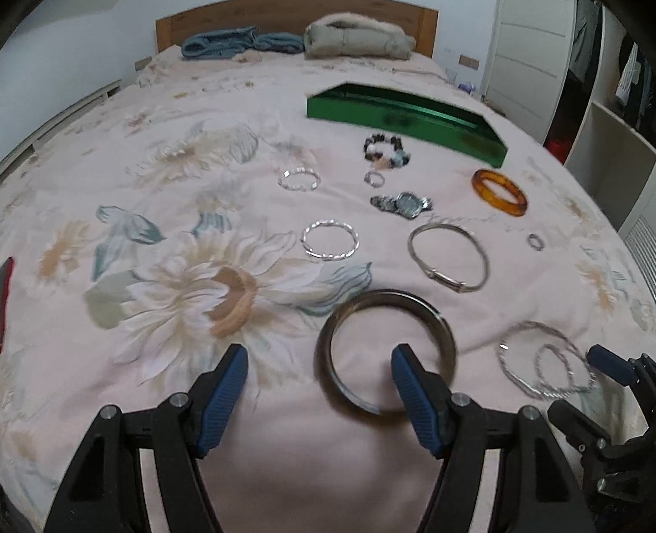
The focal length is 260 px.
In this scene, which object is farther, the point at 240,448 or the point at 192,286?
the point at 192,286

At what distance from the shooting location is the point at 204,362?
0.387ft

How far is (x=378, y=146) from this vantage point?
290 millimetres

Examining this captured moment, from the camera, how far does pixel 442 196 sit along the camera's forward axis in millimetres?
232

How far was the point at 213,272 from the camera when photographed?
0.504 feet

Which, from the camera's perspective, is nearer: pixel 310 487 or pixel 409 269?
pixel 310 487

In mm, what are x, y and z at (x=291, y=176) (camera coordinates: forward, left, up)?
(232, 33, 84)

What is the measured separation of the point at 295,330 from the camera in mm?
135

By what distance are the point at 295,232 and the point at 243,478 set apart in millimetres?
156

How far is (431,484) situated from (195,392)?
116 millimetres

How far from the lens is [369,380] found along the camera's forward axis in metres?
0.121

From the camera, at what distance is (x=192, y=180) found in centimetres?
22.2

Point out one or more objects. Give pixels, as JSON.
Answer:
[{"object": "dark brown bangle", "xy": [435, 318]}]

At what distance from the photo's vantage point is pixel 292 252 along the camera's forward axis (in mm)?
170

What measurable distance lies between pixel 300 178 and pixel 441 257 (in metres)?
0.139

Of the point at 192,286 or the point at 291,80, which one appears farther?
the point at 291,80

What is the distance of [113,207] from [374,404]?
0.933 feet

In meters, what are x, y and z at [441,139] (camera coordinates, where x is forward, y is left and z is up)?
(0.308, -0.157, 0.177)
